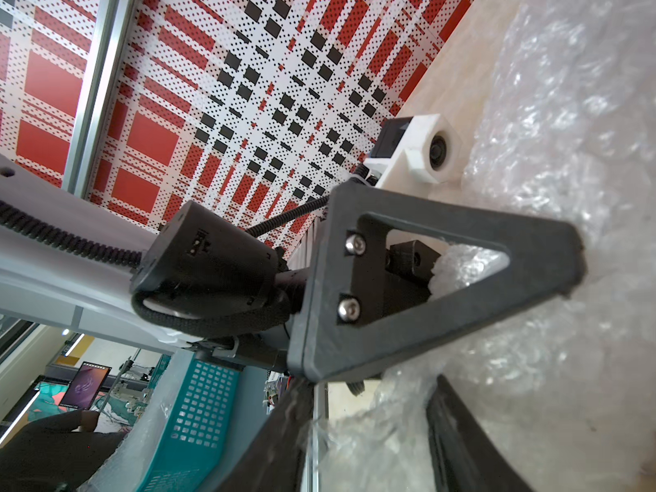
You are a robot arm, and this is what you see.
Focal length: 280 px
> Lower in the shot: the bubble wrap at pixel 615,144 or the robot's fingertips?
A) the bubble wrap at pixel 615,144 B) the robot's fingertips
B
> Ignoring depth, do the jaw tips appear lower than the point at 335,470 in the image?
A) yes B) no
B
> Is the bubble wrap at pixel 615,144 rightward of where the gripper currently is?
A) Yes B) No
A
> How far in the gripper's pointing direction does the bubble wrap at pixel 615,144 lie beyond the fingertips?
1.1 centimeters
